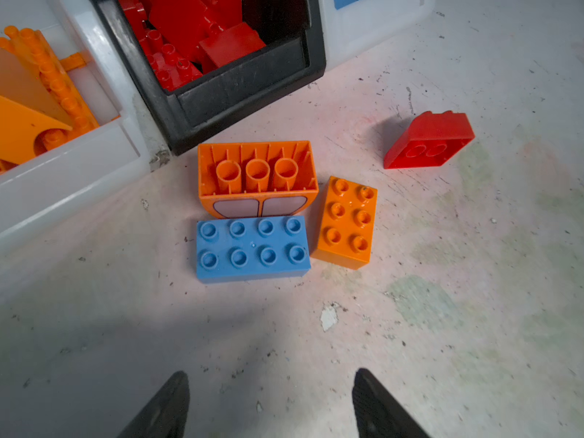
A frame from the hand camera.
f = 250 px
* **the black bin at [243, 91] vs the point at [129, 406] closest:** the point at [129, 406]
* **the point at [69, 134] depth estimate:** 136 millimeters
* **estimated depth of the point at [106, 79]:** 112 millimeters
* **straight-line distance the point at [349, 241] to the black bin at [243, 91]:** 108 millimeters
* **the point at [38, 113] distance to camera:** 119 millimeters
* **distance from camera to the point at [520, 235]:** 196 millimeters
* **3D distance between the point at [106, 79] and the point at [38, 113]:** 45 millimeters
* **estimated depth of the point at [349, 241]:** 148 millimeters
